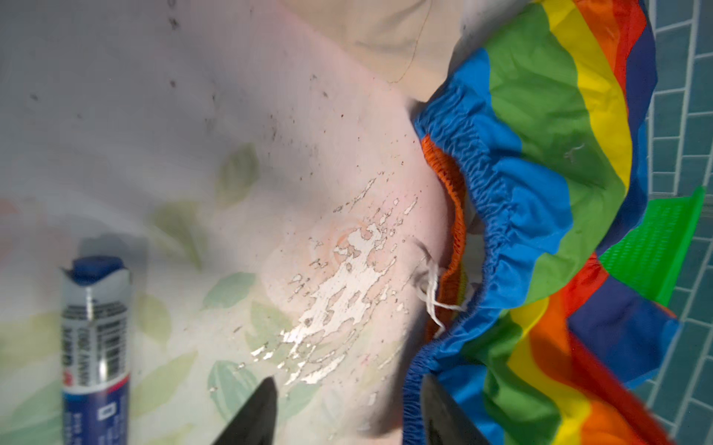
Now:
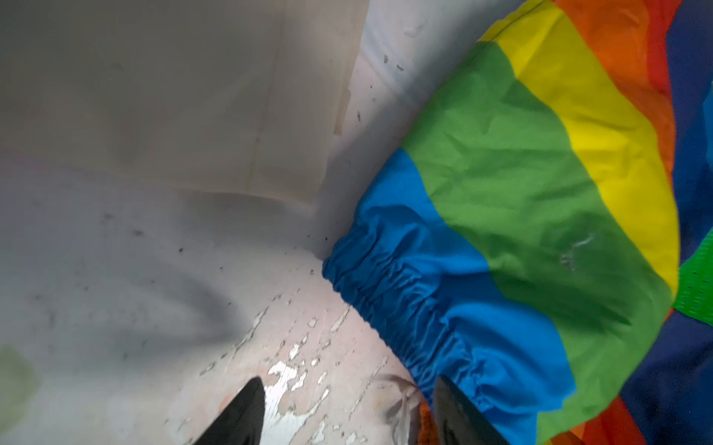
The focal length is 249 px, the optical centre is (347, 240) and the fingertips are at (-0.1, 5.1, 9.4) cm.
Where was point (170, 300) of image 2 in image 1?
[329, 149]
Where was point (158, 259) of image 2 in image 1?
[329, 117]
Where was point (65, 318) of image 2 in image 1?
[280, 137]
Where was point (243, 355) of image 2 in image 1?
[357, 208]
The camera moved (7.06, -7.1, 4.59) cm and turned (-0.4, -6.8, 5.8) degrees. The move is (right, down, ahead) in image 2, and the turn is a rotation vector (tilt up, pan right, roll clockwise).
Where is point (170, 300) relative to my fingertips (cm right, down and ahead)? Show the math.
Match in image 1: (329, 149)
Lens distortion: small
Corrected for the turn = (329, 149) rotated by (0.4, 6.8, -5.8) degrees = (349, 148)
Disparity in x = 349 − 170 = 179 px
Pixels from centre = 349 − 347 = 2 px
Depth = (focal length × move right − pixels from centre × move ahead) / disparity = (249 × 7.06 − 2 × 4.59) / 179 = (1757.94 − 9.18) / 179 = 1748.76 / 179 = 9.8 cm
Right of the camera ≈ -6.9 cm
Down from the camera ≈ 2.2 cm
From the fingertips = (right, down, depth) − fingertips = (-6.9, 2.2, 9.8) − (-0.1, 5.1, 9.4) = (-6.8, -2.9, 0.4) cm
Is that point where the fingertips would close? no
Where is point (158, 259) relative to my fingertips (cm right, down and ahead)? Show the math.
Match in image 1: (329, 117)
Lens distortion: small
Corrected for the turn = (329, 117) rotated by (0.4, 6.8, -5.8) degrees = (346, 116)
Disparity in x = 346 − 158 = 188 px
Pixels from centre = 346 − 347 = -1 px
Depth = (focal length × move right − pixels from centre × move ahead) / disparity = (249 × 7.06 − (-1) × 4.59) / 188 = (1757.94 − (-4.59)) / 188 = 1762.53 / 188 = 9.4 cm
Right of the camera = (x − centre x) × depth / focal length = (158 − 347) × 9.4 / 249 = -7.1 cm
Down from the camera = (y − centre y) × depth / focal length = (259 − 240) × 9.4 / 249 = 0.7 cm
From the fingertips = (right, down, depth) − fingertips = (-7.1, 0.7, 9.4) − (-0.1, 5.1, 9.4) = (-7.0, -4.4, 0.0) cm
Is that point where the fingertips would close? no
